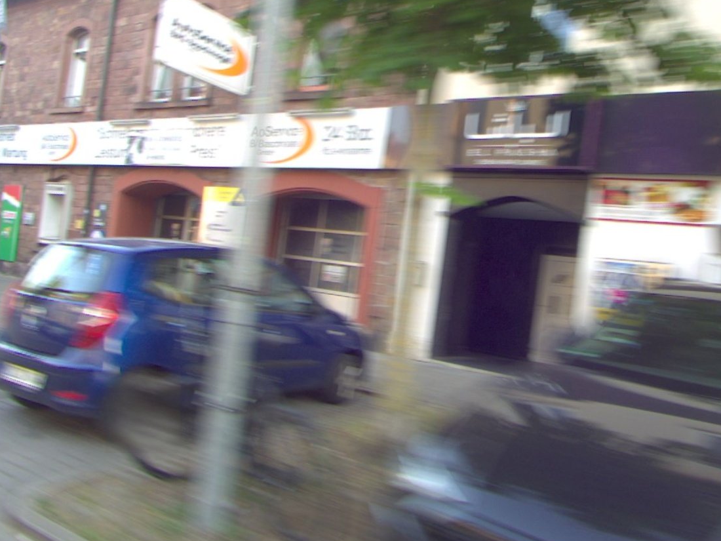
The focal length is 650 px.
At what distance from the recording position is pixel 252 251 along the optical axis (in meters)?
3.67

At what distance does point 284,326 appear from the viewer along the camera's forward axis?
6.33m

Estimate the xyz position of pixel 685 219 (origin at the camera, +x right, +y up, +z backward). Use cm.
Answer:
(416, 64, -779)

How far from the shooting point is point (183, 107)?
14886 mm

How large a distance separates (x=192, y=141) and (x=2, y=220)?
842cm

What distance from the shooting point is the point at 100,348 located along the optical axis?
5.04m

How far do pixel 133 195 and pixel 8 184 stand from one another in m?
5.77

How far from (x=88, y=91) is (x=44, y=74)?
2.40m

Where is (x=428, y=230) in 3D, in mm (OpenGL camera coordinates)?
(510, 282, -4748)

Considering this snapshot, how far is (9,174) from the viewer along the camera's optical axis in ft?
65.6

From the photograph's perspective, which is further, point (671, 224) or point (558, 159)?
point (558, 159)

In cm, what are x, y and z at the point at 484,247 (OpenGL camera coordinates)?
(241, 44, -1228)

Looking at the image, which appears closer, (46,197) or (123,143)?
(123,143)

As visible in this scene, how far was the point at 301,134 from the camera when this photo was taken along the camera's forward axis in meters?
12.3

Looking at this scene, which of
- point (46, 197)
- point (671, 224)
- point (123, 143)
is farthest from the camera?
point (46, 197)

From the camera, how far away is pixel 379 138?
11067 mm

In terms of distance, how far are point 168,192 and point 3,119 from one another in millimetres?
7321

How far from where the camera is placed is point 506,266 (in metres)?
11.9

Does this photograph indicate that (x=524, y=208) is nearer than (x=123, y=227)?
Yes

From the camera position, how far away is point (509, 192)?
9.47m

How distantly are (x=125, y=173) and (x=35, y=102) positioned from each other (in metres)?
5.01

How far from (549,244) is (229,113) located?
710cm

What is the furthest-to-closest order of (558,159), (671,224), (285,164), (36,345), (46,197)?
(46,197) > (285,164) > (558,159) > (671,224) > (36,345)
